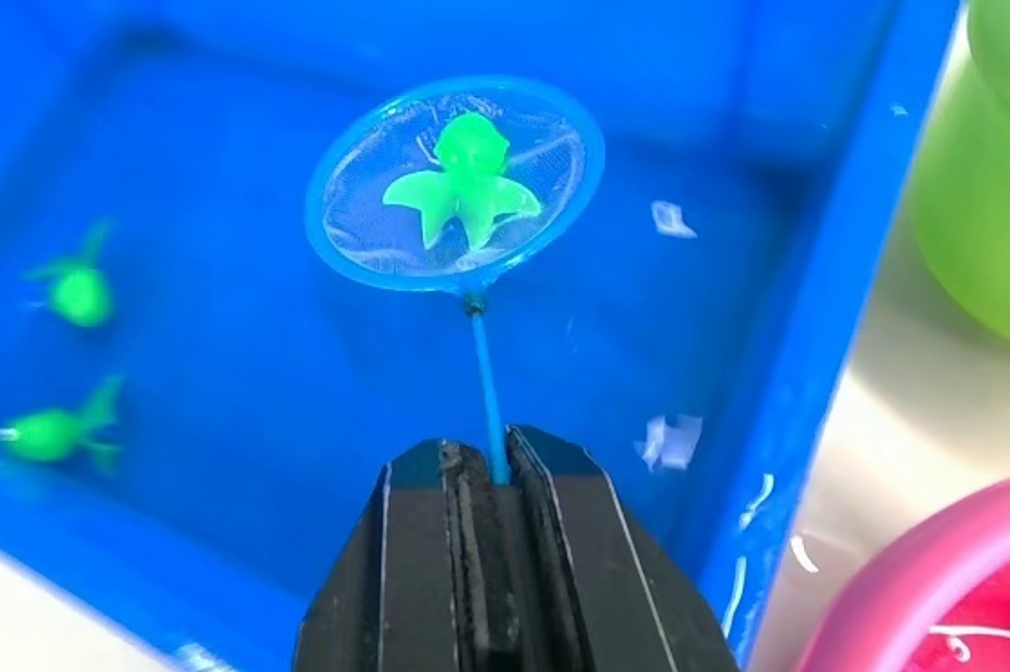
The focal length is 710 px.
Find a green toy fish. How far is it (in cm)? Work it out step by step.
Position in the image: (472, 192)
Edges: (422, 236), (505, 157)
Size in pixels = sqrt((505 - 422)^2 + (236 - 157)^2) = 115 px
Real size: about 2.8 cm
Depth = focal length * real size / size in pixels = 710 * 2.8 / 115 = 17.3 cm
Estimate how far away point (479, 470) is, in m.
0.080
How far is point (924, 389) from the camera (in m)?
0.191
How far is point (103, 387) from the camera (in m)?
0.227
